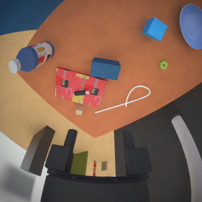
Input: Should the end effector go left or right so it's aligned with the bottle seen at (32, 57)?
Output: I'd say left.
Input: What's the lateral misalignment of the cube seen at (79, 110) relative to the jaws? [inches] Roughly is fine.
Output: It's 4 in left.
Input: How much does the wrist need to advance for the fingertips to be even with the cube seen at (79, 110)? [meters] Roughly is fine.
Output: Around 0.20 m to go.
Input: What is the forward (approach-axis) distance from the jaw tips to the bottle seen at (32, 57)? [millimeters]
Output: 106 mm forward.
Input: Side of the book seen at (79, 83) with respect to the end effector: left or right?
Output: Left!
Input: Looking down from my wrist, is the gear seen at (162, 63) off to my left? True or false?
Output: False.
